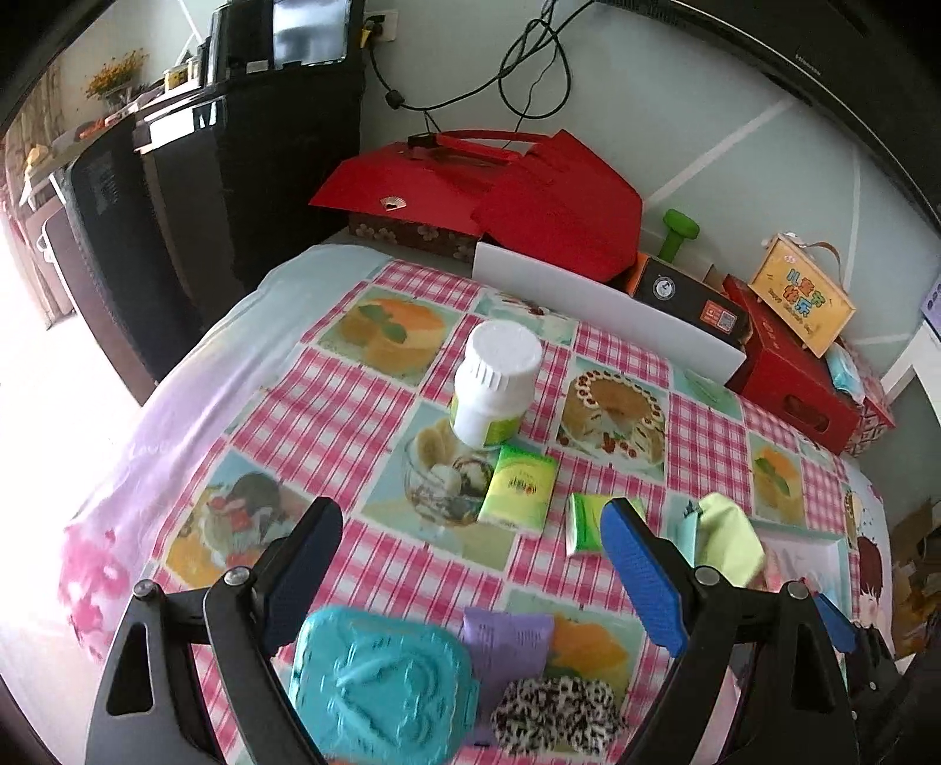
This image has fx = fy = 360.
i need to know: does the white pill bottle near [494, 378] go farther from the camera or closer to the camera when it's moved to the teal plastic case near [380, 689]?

Closer

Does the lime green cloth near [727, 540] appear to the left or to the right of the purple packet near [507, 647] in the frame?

Right

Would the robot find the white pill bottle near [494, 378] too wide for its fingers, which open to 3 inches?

Nope

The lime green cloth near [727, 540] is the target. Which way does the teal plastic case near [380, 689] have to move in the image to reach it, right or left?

Right

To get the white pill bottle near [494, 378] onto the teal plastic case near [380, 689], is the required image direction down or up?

Down

